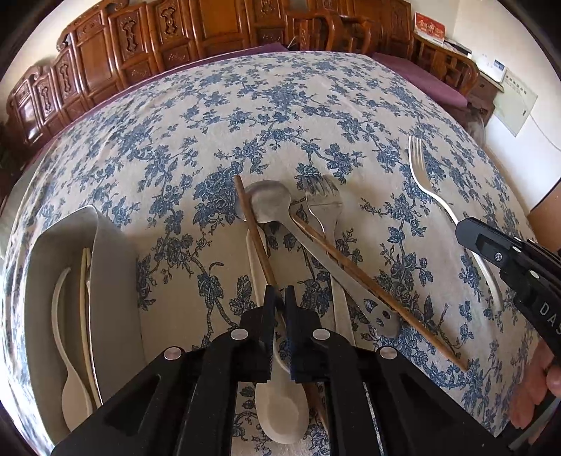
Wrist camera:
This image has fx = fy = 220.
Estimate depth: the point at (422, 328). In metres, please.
0.119 metres
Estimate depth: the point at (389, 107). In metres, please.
0.256 metres
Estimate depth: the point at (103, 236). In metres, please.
0.112 metres
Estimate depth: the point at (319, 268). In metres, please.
0.149 metres
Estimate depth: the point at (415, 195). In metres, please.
0.177 metres
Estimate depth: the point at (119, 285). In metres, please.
0.119 metres
